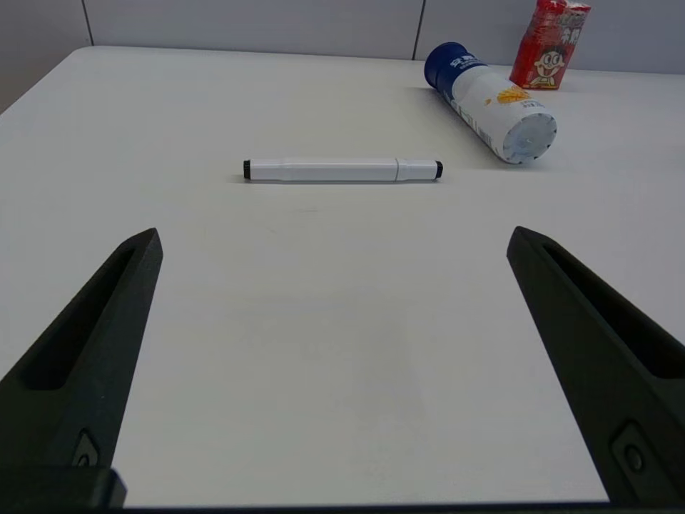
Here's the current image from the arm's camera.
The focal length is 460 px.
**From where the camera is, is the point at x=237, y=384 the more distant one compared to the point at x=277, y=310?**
Nope

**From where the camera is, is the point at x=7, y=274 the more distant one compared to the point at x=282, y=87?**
Nope

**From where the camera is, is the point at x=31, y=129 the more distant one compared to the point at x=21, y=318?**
Yep

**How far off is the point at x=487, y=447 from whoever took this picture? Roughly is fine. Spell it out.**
Twenty centimetres

